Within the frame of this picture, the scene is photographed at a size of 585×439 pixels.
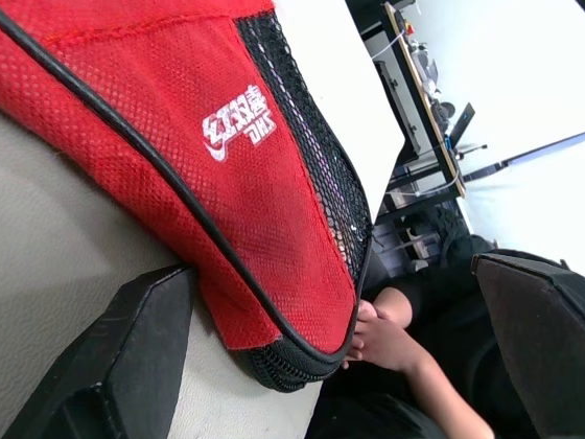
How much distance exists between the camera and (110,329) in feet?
0.219

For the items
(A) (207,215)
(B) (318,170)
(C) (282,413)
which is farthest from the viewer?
(B) (318,170)

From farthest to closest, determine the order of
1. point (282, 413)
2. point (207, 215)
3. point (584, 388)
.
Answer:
point (282, 413) > point (207, 215) > point (584, 388)

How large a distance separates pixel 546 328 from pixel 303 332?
6.7 cm

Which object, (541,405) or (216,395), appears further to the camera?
(216,395)

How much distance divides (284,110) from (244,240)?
83 mm

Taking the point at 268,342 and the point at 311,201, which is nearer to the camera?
the point at 268,342

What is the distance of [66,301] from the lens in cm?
8.2

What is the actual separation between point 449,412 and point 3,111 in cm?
72.9

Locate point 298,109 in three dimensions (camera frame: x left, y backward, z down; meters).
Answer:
(-0.003, -0.186, -0.049)

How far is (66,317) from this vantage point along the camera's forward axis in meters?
0.082

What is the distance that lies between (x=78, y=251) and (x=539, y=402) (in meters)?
0.097

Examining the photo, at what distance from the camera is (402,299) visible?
0.899m

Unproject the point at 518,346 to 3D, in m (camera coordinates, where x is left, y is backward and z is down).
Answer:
(-0.047, -0.084, 0.026)

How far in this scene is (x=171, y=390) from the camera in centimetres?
8.1

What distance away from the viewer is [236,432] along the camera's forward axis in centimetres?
11.1

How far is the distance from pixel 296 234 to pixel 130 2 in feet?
0.261

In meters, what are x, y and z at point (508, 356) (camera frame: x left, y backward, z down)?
(-0.047, -0.088, 0.030)

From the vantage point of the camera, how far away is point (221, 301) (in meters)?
0.105

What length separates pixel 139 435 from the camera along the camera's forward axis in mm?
65

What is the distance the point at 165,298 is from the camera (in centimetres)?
7.9

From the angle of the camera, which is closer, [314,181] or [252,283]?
[252,283]
